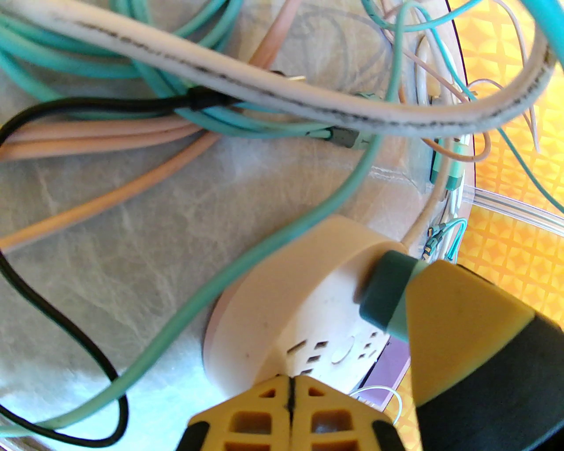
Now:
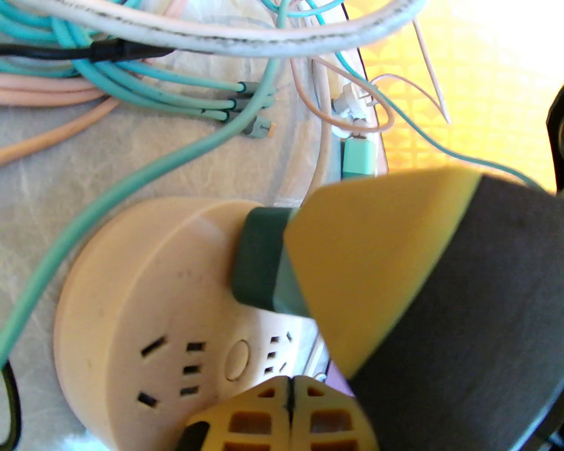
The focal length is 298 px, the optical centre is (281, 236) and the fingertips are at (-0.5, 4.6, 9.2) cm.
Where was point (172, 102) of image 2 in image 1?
[277, 132]
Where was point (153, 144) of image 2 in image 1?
[256, 168]
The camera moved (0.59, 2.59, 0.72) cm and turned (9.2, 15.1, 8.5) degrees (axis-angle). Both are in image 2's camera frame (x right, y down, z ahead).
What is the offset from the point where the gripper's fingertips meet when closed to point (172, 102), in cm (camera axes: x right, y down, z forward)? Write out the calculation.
Match in image 1: (277, 132)
Lens distortion: too large to triangulate
Depth ≈ 8.1 cm
Right of the camera ≈ -3.4 cm
Down from the camera ≈ -4.2 cm
From the fingertips = (right, down, depth) - fingertips = (-3.4, -4.2, 8.1) - (-0.5, 4.6, 9.2) = (-2.9, -8.8, -1.1) cm
Would the fingertips close on that exact spot? no
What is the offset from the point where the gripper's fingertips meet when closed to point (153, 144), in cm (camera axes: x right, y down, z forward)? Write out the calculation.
Match in image 1: (256, 168)
Lens distortion: too large to triangulate
Depth ≈ 8.5 cm
Right of the camera ≈ -4.1 cm
Down from the camera ≈ -3.0 cm
From the fingertips = (right, down, depth) - fingertips = (-4.1, -3.0, 8.5) - (-0.5, 4.6, 9.2) = (-3.6, -7.6, -0.7) cm
Would the fingertips close on that exact spot? no
